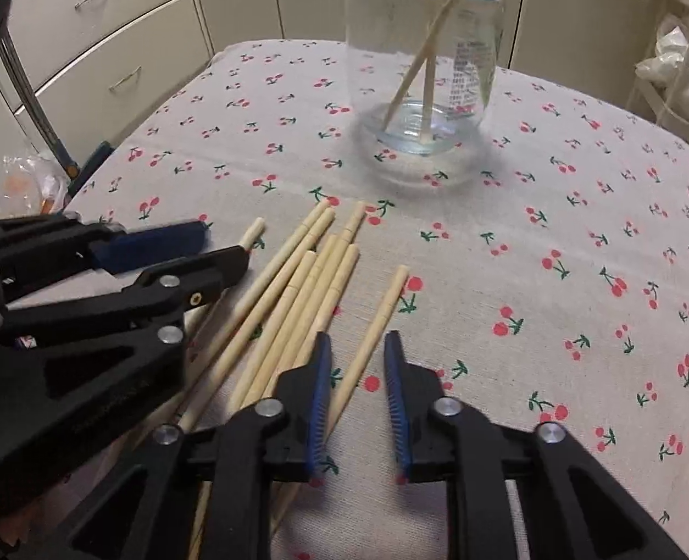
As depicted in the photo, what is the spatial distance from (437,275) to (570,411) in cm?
8.5

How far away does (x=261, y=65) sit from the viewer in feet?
0.851

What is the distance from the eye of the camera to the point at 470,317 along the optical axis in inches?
5.30

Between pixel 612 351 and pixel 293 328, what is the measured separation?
146mm

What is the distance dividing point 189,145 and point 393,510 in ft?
0.796

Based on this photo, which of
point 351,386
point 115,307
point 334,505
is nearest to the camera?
point 115,307

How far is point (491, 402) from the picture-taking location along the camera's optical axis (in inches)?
4.57

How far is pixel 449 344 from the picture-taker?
0.130 meters

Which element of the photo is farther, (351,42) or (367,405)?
(351,42)

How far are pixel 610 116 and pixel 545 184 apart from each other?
14.9 centimetres

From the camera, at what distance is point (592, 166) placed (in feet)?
0.574

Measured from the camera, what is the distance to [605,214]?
155mm

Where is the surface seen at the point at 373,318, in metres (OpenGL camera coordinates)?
(0.012, -0.016, -0.139)

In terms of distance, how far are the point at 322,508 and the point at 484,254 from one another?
12.9cm

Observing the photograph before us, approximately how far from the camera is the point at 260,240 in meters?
0.163

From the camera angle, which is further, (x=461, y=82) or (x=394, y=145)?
(x=394, y=145)

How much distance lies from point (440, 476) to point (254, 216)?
0.147 m

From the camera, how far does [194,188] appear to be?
0.185 meters

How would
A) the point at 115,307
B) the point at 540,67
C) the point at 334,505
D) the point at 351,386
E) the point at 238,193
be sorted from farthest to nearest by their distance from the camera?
the point at 540,67
the point at 238,193
the point at 351,386
the point at 334,505
the point at 115,307

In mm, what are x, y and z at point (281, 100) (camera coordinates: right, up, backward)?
(-49, 134, -226)

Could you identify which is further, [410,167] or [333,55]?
[333,55]

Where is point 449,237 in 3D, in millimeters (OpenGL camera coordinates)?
(50, 20, -156)

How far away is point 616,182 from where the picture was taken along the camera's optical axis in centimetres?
16.7
